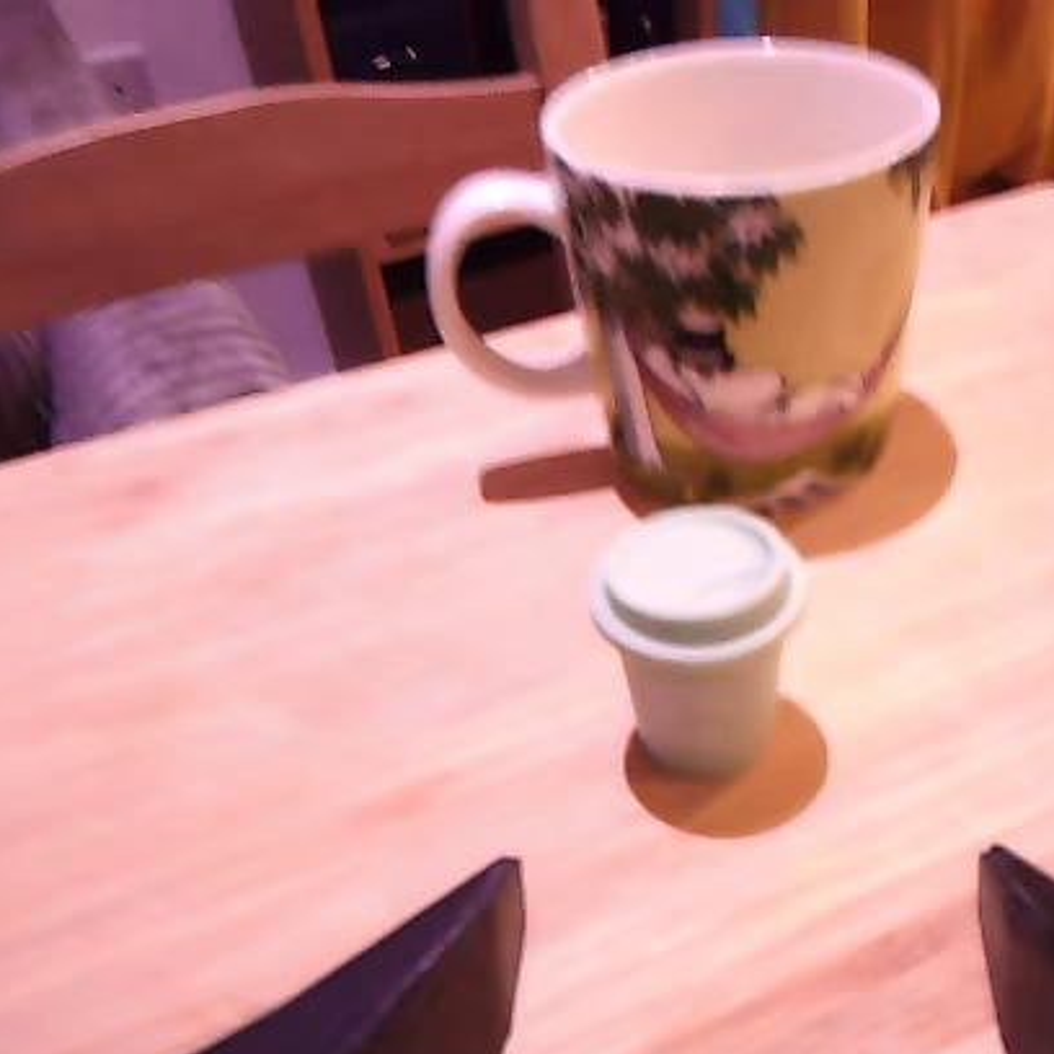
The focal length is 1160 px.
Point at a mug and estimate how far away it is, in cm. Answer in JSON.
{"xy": [734, 187], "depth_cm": 21.4}
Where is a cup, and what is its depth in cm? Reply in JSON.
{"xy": [701, 592], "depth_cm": 18.7}
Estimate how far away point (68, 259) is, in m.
0.43
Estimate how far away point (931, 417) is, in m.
0.30
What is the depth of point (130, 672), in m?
0.24
